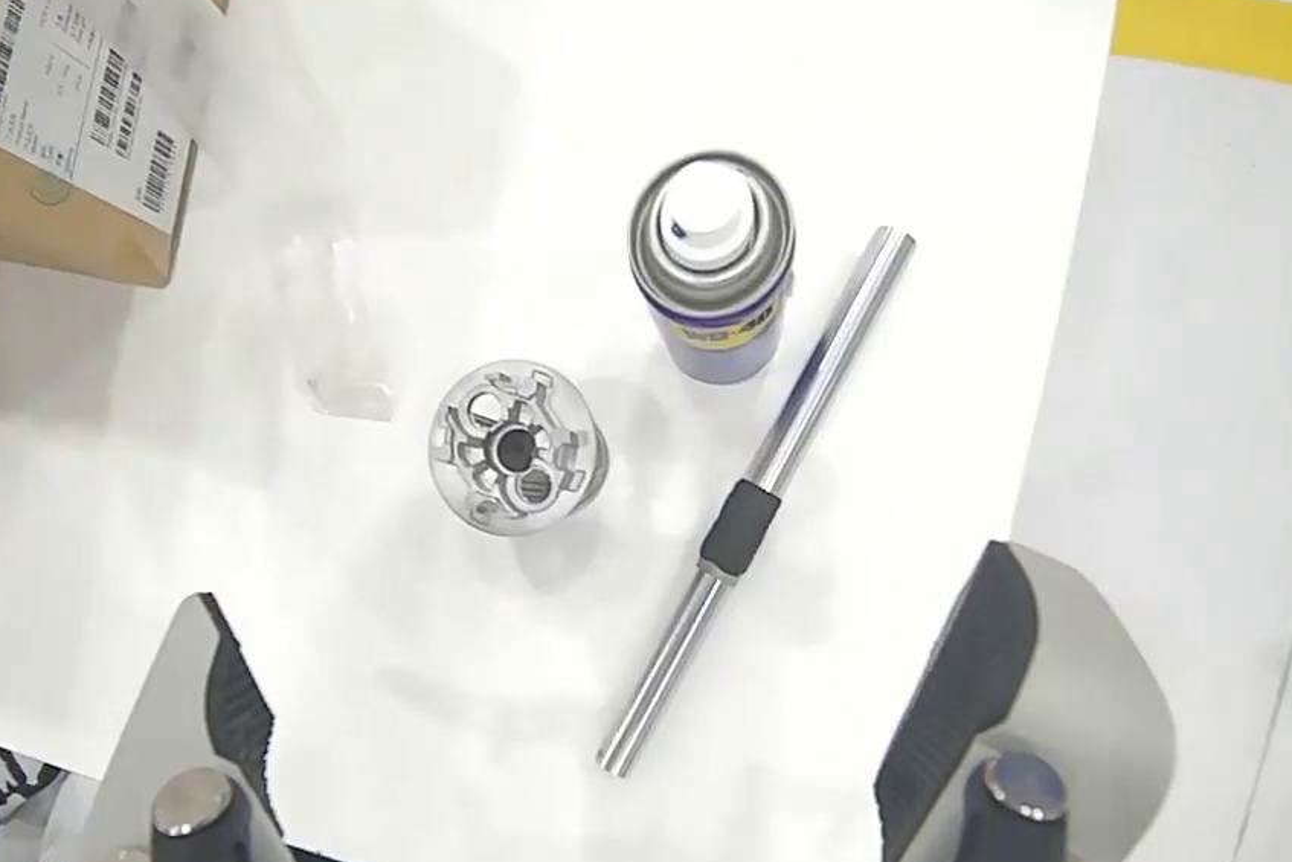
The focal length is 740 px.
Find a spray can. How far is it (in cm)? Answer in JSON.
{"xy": [710, 225], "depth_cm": 17.2}
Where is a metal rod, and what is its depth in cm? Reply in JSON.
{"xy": [777, 459], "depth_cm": 28.0}
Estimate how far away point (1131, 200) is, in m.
0.83
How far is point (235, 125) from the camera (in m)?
0.32
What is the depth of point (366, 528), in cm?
31.8
